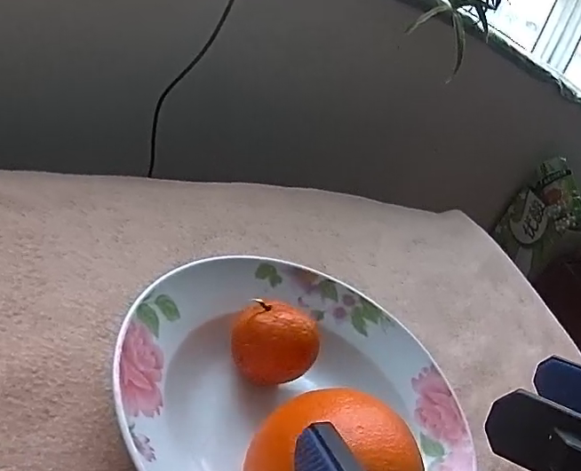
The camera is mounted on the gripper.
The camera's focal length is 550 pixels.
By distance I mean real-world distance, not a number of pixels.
the spot at 215,319 → the spot at 561,270 length	805 millimeters
closest between the spot at 13,16 and the spot at 561,464	the spot at 561,464
depth reading for the spot at 490,146	786 millimeters
